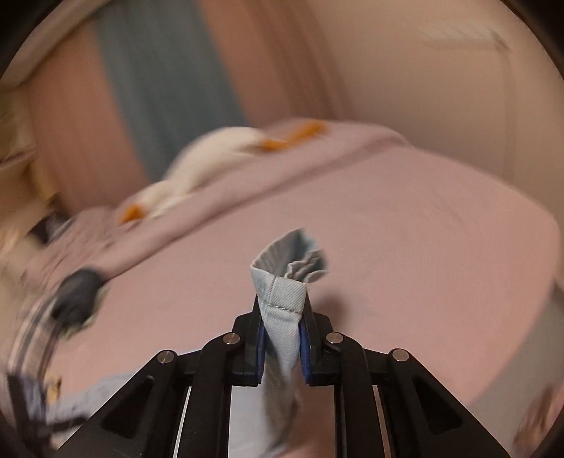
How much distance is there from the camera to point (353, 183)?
49.6 centimetres

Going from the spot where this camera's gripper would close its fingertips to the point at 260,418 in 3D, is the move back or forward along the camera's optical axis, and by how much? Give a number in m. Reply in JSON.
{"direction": "forward", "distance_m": 0.044}

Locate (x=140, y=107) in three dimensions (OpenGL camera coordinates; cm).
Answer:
(-93.9, 88.8, -100.6)

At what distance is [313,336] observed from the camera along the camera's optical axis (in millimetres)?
84

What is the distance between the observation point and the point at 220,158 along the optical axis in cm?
76.5

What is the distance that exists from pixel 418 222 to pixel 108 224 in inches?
58.93

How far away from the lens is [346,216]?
40.3 centimetres

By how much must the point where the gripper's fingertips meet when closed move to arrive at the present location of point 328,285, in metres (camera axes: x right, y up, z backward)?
(0.064, -0.024, -0.163)

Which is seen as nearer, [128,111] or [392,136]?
[392,136]

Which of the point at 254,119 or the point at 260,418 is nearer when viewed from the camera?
the point at 260,418

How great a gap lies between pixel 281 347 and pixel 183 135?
4.831 feet

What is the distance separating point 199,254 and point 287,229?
228 millimetres

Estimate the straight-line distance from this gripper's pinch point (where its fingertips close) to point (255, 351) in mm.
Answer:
54

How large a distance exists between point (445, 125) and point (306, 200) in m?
0.857

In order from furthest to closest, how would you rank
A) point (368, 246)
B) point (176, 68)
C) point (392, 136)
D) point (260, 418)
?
1. point (176, 68)
2. point (392, 136)
3. point (368, 246)
4. point (260, 418)

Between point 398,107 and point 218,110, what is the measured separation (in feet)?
3.625

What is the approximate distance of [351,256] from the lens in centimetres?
31.7

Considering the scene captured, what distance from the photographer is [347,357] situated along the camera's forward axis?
70 millimetres

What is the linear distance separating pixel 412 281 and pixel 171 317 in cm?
40.4

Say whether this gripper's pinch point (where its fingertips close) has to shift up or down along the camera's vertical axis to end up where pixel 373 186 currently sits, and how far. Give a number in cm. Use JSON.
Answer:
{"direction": "up", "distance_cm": 16.0}

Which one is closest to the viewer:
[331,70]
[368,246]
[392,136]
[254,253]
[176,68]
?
[368,246]

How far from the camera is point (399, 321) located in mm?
208

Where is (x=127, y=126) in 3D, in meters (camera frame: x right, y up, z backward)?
(-1.053, 0.783, -1.045)

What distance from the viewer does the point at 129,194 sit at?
1.279 metres

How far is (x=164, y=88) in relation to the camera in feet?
3.276

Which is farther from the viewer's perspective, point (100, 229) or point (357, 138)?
point (100, 229)

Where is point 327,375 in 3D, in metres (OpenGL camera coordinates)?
(0.017, -0.049, -0.068)
